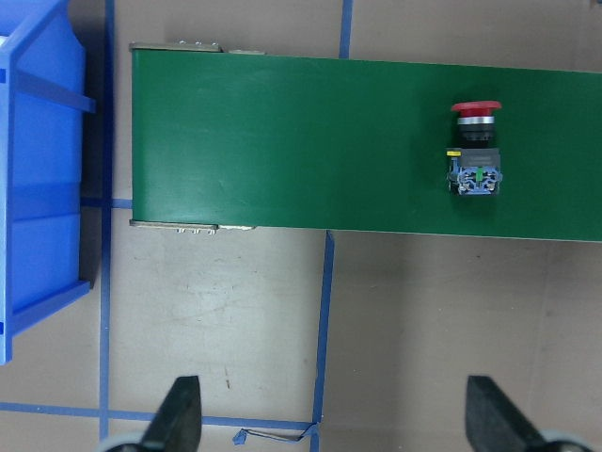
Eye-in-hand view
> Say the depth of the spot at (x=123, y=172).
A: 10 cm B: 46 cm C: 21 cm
B
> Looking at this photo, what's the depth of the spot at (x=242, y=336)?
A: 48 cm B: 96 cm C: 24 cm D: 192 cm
A
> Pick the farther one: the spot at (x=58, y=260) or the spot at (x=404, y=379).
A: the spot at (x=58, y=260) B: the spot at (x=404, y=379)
B
